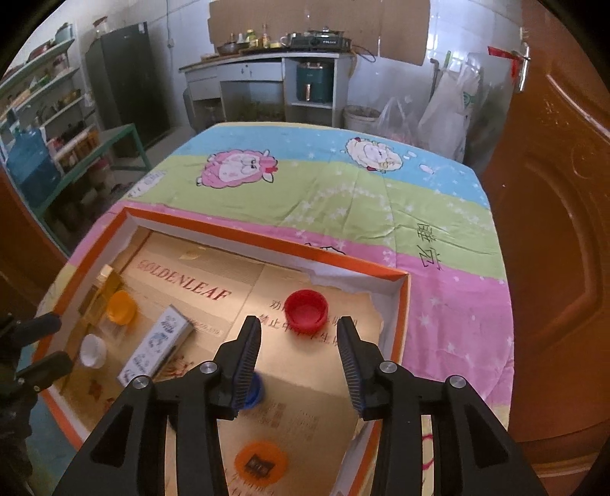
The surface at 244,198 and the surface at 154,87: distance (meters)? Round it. about 2.69 m
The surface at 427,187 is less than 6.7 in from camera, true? no
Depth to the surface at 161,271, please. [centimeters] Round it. about 19 cm
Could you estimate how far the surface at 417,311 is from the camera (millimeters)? about 170 mm
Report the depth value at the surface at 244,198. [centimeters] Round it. about 26 cm
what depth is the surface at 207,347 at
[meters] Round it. about 0.15 m
